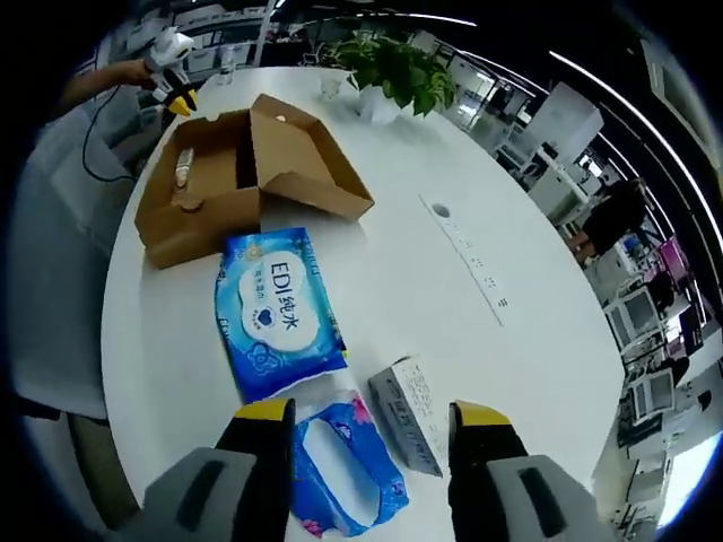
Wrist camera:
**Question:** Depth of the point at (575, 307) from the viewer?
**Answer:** Approx. 47.0cm.

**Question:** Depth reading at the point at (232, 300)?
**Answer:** Approx. 21.4cm.

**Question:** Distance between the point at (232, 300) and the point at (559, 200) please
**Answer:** Approx. 315.4cm.

